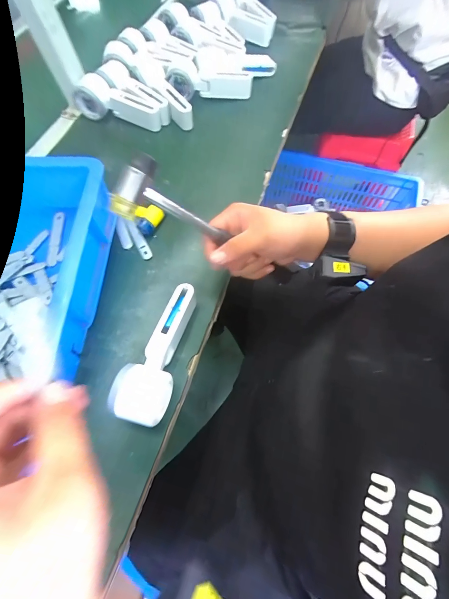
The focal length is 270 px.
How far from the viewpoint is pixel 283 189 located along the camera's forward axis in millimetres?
1072

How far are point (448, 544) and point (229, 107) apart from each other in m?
0.68

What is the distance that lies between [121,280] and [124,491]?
0.872 feet

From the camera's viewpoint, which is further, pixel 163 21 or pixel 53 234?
pixel 163 21

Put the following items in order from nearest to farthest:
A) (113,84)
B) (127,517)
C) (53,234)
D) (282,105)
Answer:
(127,517), (53,234), (113,84), (282,105)

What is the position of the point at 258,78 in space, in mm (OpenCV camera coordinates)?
(74, -476, 577)

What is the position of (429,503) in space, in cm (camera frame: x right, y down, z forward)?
(12.1, 12.0, 15.7)

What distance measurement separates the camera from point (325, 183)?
1010 millimetres

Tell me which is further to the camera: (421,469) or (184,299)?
(184,299)

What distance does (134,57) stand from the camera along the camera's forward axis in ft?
1.76

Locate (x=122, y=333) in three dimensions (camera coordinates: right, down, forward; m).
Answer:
(-0.140, 0.046, 0.366)

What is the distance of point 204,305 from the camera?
0.38 metres

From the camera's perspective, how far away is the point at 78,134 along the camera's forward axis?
0.54m

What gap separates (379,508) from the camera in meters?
0.17

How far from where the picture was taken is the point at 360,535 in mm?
175

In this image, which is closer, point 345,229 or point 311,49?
point 345,229

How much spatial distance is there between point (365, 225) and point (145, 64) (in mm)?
529

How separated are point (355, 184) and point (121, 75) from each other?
0.83 metres

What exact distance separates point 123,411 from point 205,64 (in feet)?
2.10

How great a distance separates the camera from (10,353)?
1.072 feet

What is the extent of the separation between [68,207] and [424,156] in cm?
182.9

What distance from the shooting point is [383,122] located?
1.02 m

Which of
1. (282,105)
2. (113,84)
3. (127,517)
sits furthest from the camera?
(282,105)
